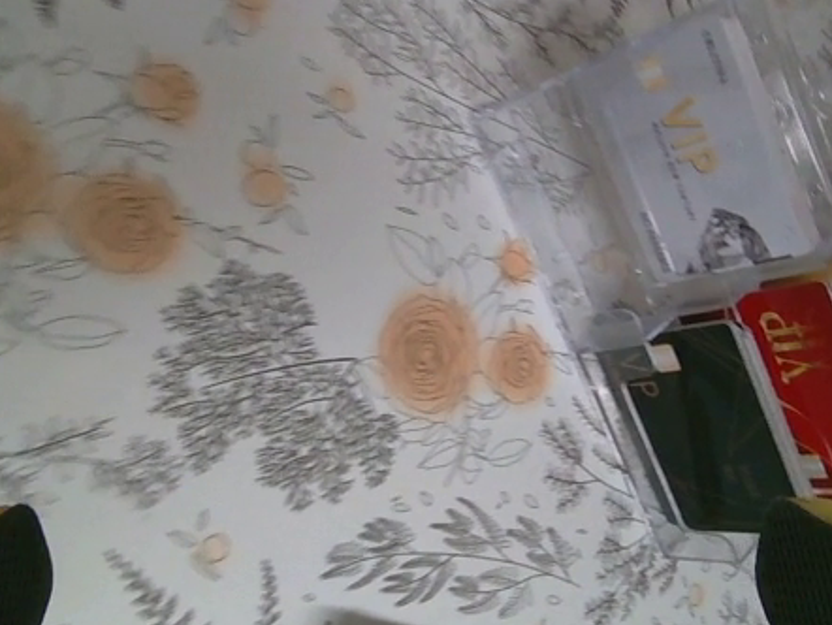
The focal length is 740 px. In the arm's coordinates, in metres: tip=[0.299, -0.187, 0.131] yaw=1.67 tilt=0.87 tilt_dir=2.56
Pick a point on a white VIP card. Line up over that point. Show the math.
White VIP card: at (721, 202)
Spot straight below the gripper: (126, 472)
Gap right in the picture ≈ 0.181 m
Gap up in the picture ≈ 0.083 m
Picture right, in the arm's axes = (cos(yaw), sin(yaw)) = (cos(1.67), sin(1.67)) = (-0.099, 0.995)
Picture up, in the arm's axes = (-sin(yaw), cos(yaw)) = (-0.995, -0.099)
Move = gap right × picture right + gap up × picture up = 0.181 × (-0.099, 0.995) + 0.083 × (-0.995, -0.099) = (-0.101, 0.172) m
New position = tip + move = (0.299, -0.187) + (-0.101, 0.172) = (0.198, -0.015) m
Distance to move = √((-0.101)² + 0.172²) = 0.199 m
Lined up to begin with (within 0.02 m)? 0.199 ≥ 0.02, so no
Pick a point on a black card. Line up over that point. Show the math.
Black card: at (704, 422)
Spot straight below the gripper: (126, 472)
Gap right in the picture ≈ 0.201 m
Gap up in the picture ≈ 0.007 m
Picture right, in the arm's axes = (cos(yaw), sin(yaw)) = (cos(1.67), sin(1.67)) = (-0.099, 0.995)
Picture up, in the arm's axes = (-sin(yaw), cos(yaw)) = (-0.995, -0.099)
Move = gap right × picture right + gap up × picture up = 0.201 × (-0.099, 0.995) + 0.007 × (-0.995, -0.099) = (-0.027, 0.199) m
New position = tip + move = (0.299, -0.187) + (-0.027, 0.199) = (0.272, 0.012) m
Distance to move = √((-0.027)² + 0.199²) = 0.201 m
Lined up to begin with (within 0.02 m)? 0.201 ≥ 0.02, so no
